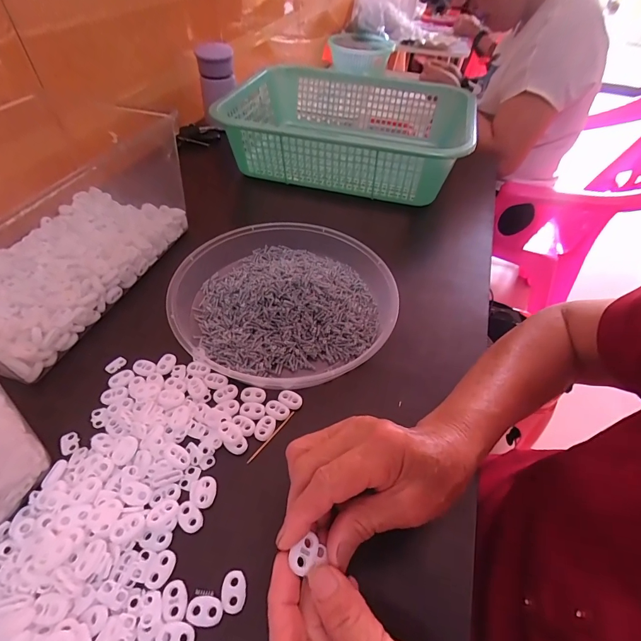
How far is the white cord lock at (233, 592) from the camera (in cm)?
24.0
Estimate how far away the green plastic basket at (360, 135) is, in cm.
62.5
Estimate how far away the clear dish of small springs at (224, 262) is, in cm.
39.9
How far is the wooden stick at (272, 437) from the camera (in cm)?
31.4
